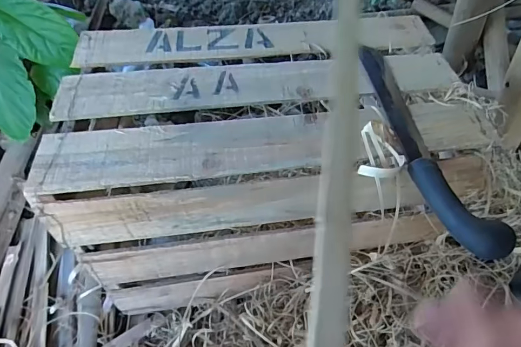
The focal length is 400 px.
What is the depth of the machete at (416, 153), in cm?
52.4
